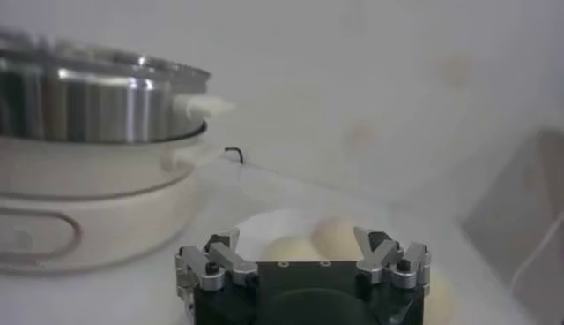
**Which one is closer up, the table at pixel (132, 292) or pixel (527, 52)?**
The table at pixel (132, 292) is closer to the camera.

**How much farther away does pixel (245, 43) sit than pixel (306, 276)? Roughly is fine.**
Roughly 544 mm.

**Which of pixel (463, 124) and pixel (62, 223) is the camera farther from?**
Pixel (463, 124), it's more distant.

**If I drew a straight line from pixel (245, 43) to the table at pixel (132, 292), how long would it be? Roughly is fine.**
The distance is about 587 mm.

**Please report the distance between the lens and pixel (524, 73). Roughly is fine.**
Around 569 mm.

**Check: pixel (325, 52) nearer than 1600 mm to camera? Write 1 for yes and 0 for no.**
1

